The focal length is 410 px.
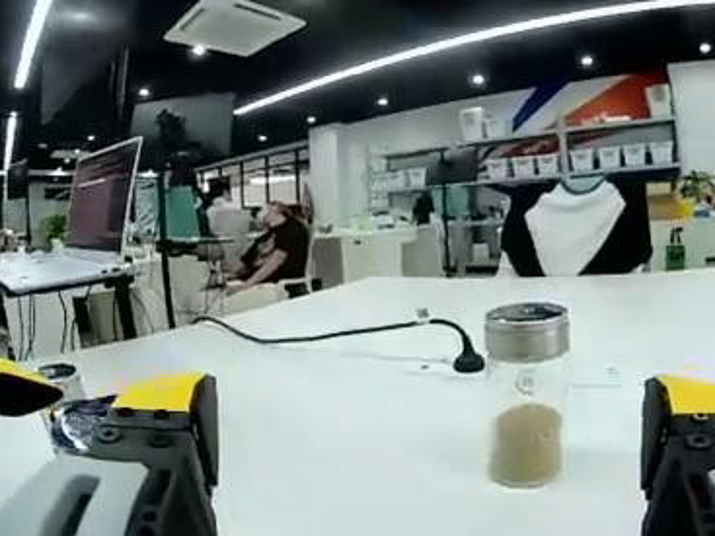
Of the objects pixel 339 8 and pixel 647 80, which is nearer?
pixel 339 8

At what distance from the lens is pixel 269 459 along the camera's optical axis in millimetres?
311

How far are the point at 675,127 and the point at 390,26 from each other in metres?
3.335

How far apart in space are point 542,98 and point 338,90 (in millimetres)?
2761

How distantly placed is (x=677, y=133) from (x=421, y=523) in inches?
192.06

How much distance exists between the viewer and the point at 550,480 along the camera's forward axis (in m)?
0.234

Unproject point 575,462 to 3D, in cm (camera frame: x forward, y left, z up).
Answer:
(24.5, -14.7, -14.9)

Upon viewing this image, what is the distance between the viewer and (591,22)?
3.261 metres

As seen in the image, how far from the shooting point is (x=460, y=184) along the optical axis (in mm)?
3781

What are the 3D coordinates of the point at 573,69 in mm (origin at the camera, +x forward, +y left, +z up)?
(4338, -2756, 2534)

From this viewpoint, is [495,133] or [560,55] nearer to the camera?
[560,55]

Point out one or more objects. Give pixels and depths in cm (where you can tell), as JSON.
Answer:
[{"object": "cable", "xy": [338, 332]}, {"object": "bottle", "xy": [526, 394], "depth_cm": 22.9}]

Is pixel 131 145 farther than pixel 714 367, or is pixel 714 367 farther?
pixel 131 145

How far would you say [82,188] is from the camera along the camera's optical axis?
810mm

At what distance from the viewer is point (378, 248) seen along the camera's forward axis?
362.2 centimetres

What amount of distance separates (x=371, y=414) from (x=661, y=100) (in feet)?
15.927

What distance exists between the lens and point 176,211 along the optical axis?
1.813 m

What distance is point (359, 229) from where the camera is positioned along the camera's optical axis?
162.50 inches
